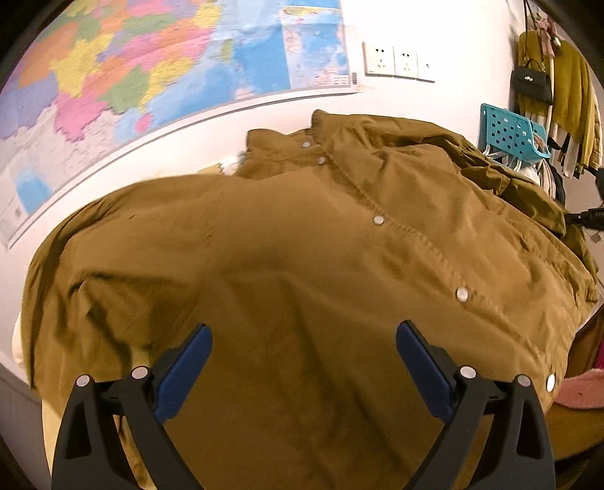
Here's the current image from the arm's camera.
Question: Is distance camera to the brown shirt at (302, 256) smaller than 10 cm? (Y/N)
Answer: N

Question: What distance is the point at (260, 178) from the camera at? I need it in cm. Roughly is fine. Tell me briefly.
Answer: The camera is separated from the point at (260, 178) by 32 cm.

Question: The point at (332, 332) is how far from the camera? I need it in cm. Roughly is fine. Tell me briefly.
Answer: From the lens, the point at (332, 332) is about 15 cm away.

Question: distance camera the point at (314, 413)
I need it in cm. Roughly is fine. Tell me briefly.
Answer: Seen from the camera, the point at (314, 413) lies at a depth of 12 cm.

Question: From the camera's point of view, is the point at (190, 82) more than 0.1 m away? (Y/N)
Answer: Y

